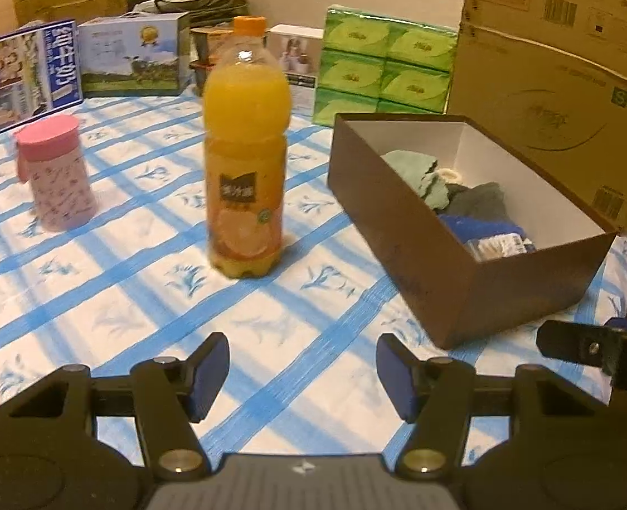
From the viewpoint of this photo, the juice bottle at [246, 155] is 38.0 centimetres away.
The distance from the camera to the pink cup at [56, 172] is 44.1 centimetres.
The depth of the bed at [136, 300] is 41.3 centimetres.
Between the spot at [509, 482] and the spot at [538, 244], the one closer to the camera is the spot at [509, 482].
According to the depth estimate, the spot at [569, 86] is 55.5 centimetres from the camera.
